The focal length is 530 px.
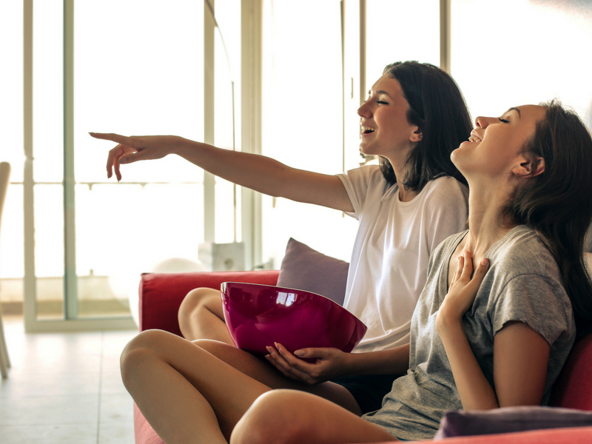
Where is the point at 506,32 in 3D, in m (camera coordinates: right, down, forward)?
(0.45, -0.40, 1.13)

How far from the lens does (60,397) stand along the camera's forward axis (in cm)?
221

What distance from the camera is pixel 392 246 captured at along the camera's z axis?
4.04 ft

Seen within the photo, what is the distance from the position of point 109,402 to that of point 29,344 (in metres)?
1.28

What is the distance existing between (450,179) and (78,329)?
3.06 m

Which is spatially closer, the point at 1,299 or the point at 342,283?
the point at 342,283

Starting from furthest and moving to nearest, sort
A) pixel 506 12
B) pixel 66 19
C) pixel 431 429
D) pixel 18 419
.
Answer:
1. pixel 66 19
2. pixel 18 419
3. pixel 506 12
4. pixel 431 429

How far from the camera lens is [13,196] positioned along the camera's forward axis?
4.13 m

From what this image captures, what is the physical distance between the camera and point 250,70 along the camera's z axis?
13.0ft

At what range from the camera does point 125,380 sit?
3.11ft

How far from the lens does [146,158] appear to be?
1.33 meters

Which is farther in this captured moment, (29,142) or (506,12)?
(29,142)

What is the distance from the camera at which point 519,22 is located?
109cm

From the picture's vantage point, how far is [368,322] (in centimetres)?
123

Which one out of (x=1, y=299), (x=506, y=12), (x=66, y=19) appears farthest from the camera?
(x=1, y=299)

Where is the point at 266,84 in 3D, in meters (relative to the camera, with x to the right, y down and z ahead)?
(-0.20, -0.92, 3.58)

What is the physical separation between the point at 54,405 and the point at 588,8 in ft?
7.15

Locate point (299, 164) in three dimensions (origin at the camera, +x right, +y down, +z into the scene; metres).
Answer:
(0.02, -0.30, 2.75)

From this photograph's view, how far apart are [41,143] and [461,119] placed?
306 centimetres

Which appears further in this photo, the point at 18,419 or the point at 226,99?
the point at 226,99

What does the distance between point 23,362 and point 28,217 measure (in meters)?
1.10

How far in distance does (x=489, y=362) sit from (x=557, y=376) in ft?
0.30

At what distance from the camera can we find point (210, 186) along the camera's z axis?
3768mm
